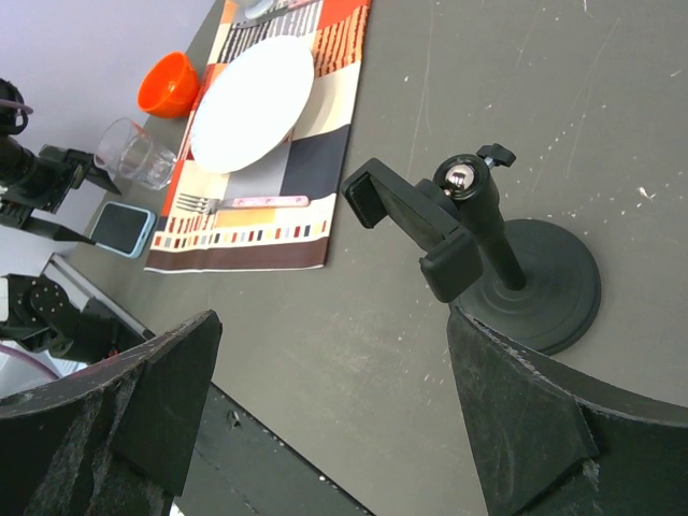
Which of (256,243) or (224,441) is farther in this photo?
(256,243)

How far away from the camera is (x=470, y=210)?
203mm

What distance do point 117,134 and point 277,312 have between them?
38.9 centimetres

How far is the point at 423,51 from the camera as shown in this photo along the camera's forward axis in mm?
480

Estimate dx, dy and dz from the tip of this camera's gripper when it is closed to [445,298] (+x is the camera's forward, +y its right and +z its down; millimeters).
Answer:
(37, 49, -4)

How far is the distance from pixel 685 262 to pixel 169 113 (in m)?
0.682

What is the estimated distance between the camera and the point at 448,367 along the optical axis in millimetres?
343

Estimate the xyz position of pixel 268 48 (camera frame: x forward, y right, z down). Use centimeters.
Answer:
(57.7, -10.4, -29.3)

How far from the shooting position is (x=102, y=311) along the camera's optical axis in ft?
2.034

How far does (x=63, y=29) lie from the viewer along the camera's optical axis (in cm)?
67.6

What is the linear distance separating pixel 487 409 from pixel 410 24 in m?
0.516

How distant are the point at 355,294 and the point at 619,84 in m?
0.293

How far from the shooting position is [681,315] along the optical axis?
0.278 meters

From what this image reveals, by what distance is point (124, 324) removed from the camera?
1.899 ft

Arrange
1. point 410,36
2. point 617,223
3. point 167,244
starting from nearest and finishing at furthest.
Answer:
point 617,223
point 410,36
point 167,244

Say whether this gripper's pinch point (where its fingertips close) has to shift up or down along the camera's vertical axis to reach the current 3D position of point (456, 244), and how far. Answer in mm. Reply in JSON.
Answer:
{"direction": "up", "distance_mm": 27}

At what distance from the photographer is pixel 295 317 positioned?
1.447ft

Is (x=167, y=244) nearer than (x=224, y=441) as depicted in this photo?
No

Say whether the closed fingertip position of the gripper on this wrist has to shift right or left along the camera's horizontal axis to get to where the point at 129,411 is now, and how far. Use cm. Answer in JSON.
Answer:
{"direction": "left", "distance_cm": 4.0}

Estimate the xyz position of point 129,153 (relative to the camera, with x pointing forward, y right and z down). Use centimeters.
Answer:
(59.0, -30.3, -15.3)

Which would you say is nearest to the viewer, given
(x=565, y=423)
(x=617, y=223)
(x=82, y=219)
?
(x=565, y=423)

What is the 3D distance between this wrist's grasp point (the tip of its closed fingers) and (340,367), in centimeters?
25.7

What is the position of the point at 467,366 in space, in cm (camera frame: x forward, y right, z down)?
(12.7, 3.7, 3.1)

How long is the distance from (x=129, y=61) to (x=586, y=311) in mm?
832

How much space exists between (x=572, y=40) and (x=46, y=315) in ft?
2.060

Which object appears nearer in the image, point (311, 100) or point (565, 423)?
point (565, 423)

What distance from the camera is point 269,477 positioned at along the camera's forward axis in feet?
1.269
